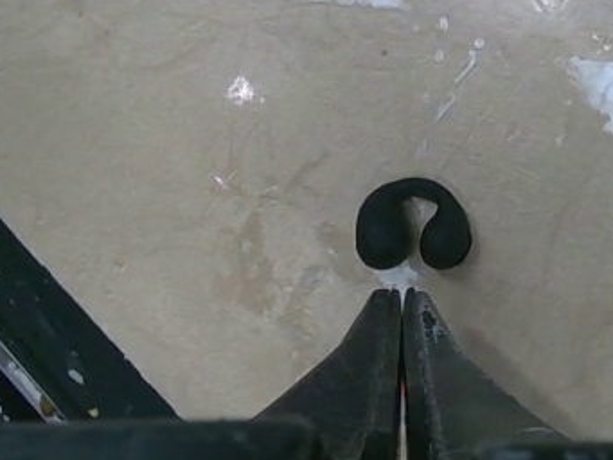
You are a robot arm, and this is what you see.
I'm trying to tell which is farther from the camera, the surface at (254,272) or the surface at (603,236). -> the surface at (254,272)
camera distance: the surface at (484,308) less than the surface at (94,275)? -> yep
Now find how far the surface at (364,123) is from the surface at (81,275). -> ~10 cm
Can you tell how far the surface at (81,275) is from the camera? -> ~21 cm
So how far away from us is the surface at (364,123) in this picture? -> ~18 cm
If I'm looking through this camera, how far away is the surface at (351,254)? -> ~18 cm
